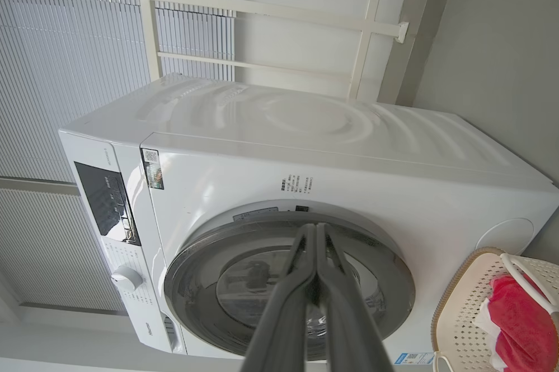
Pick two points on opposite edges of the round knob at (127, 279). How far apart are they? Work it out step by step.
True size ≈ 5.6 cm
Edges: (117, 269), (136, 288)
Size in the image = sqrt((136 - 117)^2 + (288 - 269)^2) = 27 px
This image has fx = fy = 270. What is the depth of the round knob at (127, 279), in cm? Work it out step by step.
Depth = focal length * true size / size in the image = 270 * 5.6 / 27 = 56.0 cm
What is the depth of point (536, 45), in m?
0.551
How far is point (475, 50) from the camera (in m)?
0.765
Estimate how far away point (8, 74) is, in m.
1.176
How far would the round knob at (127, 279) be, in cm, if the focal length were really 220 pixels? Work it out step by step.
Depth = focal length * true size / size in the image = 220 * 5.6 / 27 = 45.6 cm
